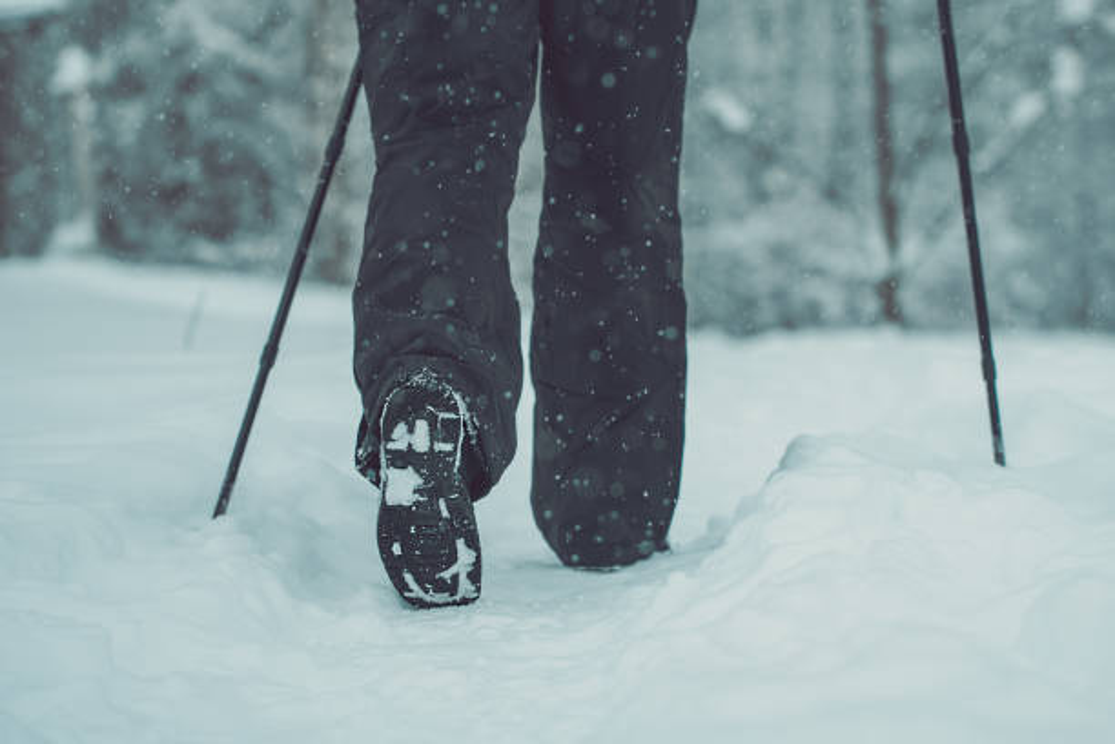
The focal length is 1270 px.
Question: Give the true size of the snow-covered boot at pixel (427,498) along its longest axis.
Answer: 0.25 meters.

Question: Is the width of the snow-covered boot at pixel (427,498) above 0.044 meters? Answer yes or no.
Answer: Yes.

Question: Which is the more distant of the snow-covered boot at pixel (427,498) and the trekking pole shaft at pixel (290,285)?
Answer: The trekking pole shaft.

